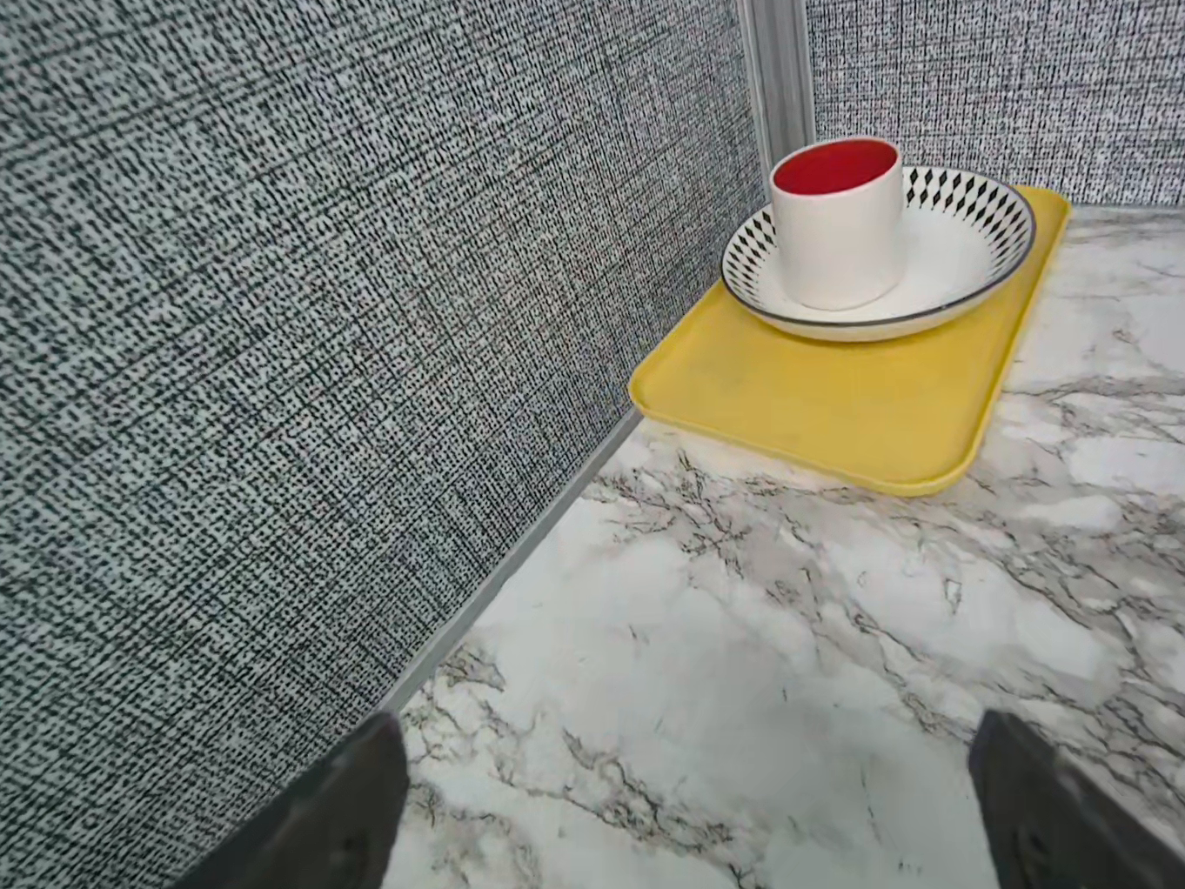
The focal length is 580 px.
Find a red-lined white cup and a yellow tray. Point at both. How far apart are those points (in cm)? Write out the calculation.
Red-lined white cup: at (839, 197), depth ≈ 33.6 cm
Yellow tray: at (880, 411), depth ≈ 32.8 cm
Gap in the image plane ≈ 11.7 cm
Depth gap = 33.6 - 32.8 = 0.8 cm
Distance = sqrt(gap in the image plane^2 + depth gap^2) = sqrt(11.7^2 + 0.8^2) = 11.7 cm
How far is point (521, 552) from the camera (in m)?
0.399
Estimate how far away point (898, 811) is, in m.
0.202
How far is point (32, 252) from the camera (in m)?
0.196
